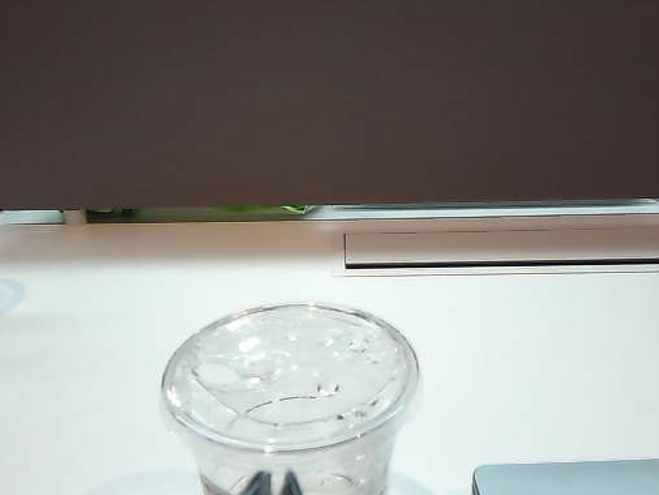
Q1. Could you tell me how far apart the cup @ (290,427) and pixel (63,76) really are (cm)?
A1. 56.8 cm

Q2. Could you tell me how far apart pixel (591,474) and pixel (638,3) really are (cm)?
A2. 48.9 cm

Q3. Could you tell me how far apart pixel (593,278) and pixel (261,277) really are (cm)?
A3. 30.8 cm

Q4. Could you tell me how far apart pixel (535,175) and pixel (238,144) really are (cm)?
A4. 33.5 cm

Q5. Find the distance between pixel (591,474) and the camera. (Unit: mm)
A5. 299 mm

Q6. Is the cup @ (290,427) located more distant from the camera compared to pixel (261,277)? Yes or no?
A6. No

